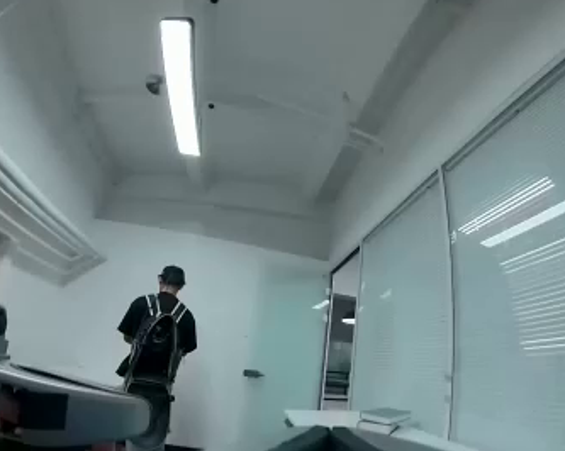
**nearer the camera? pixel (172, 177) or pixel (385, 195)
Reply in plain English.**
Between pixel (172, 177) and pixel (385, 195), the lens is nearest to pixel (385, 195).

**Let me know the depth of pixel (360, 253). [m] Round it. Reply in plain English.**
The estimated depth of pixel (360, 253) from the camera is 2.4 meters.

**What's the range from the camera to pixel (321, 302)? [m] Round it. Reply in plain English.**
Pixel (321, 302) lies at roughly 3.0 meters from the camera.

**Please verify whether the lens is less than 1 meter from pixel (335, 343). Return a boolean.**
false

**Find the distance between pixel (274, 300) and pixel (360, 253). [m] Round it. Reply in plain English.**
The segment joining pixel (274, 300) and pixel (360, 253) has a length of 1.2 meters.

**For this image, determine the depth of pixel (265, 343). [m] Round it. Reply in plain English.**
From the viewpoint of this photo, pixel (265, 343) is 2.7 meters away.

